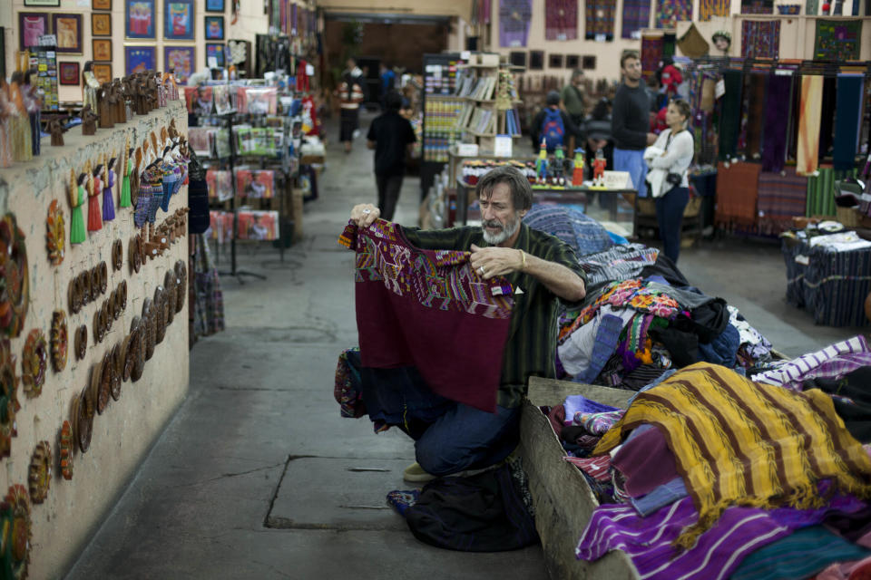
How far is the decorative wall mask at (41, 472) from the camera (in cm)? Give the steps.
Edges: (42, 440), (37, 504)
Physical size: about 22.0 cm
Size in pixels = sqrt((42 - 37)^2 + (504 - 440)^2) = 64 px
Focal length: about 1000 px
Distance from the camera = focal length * physical size / size in pixels = 1000 * 22.0 / 64 = 343.8 cm
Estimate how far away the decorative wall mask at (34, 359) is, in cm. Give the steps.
Edges: (36, 328), (32, 398)
Physical size: about 23.4 cm
Size in pixels = sqrt((36 - 32)^2 + (398 - 328)^2) = 70 px
Distance from the camera = focal length * physical size / size in pixels = 1000 * 23.4 / 70 = 334.3 cm
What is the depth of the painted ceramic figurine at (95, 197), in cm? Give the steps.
Edges: (95, 166), (94, 231)
Physical size: about 25.6 cm
Size in pixels = sqrt((95 - 94)^2 + (231 - 166)^2) = 65 px
Distance from the camera = focal length * physical size / size in pixels = 1000 * 25.6 / 65 = 393.8 cm
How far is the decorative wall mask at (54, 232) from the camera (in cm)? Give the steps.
Edges: (55, 198), (55, 265)
Physical size: about 23.6 cm
Size in pixels = 265 - 198 = 67 px
Distance from the camera = focal length * physical size / size in pixels = 1000 * 23.6 / 67 = 352.2 cm
